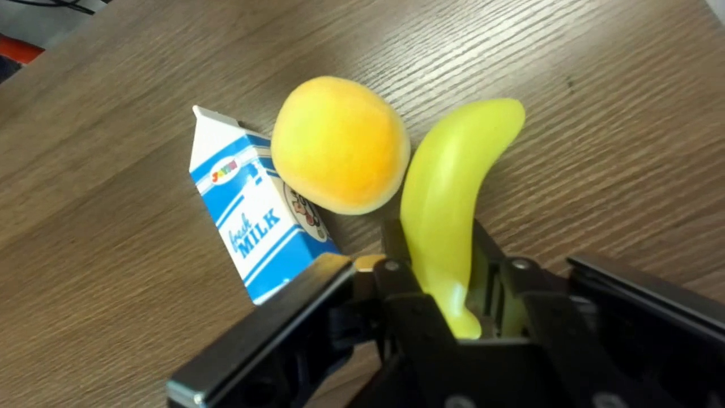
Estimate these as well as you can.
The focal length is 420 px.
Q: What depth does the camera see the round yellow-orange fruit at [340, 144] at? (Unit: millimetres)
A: 176 mm
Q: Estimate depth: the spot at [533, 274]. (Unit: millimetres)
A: 123 mm
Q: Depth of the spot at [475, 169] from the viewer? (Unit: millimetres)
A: 158 mm
